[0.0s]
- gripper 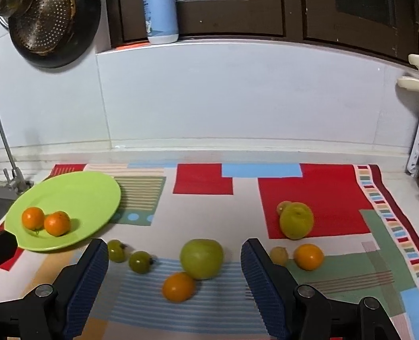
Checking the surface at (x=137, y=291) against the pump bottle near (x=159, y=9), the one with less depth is the surface at (x=137, y=291).
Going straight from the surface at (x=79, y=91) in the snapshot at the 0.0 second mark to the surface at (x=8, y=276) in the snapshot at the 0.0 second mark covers 381 mm.
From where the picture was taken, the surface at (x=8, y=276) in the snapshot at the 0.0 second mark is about 233 mm away.
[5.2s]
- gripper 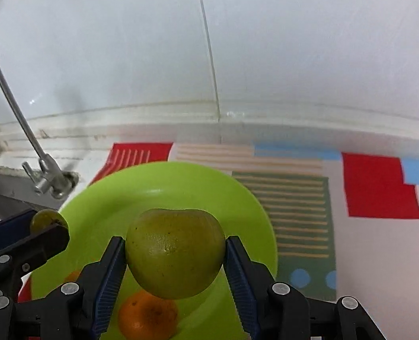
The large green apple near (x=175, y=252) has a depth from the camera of 96 mm.
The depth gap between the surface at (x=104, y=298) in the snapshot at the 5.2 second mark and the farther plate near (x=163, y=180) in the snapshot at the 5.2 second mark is 185 mm.
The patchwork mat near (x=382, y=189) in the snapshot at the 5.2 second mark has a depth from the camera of 225 mm.
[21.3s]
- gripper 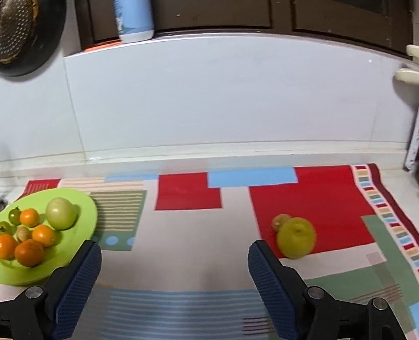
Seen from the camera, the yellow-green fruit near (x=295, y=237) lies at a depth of 267 mm.
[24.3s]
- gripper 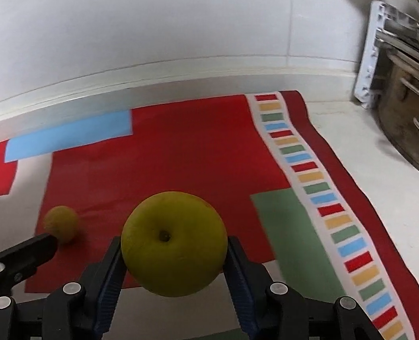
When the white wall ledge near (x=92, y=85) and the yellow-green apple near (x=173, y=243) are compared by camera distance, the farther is the white wall ledge.
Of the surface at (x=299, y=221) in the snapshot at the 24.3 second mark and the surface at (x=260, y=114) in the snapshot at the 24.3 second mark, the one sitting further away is the surface at (x=260, y=114) in the snapshot at the 24.3 second mark.
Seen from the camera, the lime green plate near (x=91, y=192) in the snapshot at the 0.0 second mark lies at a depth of 410 mm.
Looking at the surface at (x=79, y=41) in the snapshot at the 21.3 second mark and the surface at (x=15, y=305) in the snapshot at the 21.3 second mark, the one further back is the surface at (x=79, y=41) in the snapshot at the 21.3 second mark.
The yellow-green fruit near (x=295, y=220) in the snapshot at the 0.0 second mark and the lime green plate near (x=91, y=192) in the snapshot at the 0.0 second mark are 346 mm apart.
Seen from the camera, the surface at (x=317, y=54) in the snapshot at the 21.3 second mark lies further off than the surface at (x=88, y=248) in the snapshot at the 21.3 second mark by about 264 mm.
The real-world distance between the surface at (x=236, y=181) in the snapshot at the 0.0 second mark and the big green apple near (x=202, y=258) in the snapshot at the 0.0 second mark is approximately 222 mm.
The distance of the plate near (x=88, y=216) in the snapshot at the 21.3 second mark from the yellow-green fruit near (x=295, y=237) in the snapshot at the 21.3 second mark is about 292 mm.
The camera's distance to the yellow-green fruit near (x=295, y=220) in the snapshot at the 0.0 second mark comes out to 307 mm.
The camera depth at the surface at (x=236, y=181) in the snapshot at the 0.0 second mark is 453 mm.
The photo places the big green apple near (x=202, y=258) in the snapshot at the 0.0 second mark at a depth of 252 mm.
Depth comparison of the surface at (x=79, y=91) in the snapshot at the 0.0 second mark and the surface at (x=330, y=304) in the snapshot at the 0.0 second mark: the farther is the surface at (x=79, y=91) in the snapshot at the 0.0 second mark.
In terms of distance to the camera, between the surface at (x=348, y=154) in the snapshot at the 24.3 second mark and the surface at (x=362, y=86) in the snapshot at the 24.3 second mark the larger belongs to the surface at (x=362, y=86) in the snapshot at the 24.3 second mark.
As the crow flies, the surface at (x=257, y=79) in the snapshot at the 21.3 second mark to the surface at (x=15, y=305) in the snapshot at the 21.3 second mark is 412 mm.
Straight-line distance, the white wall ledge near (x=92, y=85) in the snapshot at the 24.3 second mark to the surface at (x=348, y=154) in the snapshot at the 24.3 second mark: 294 mm.
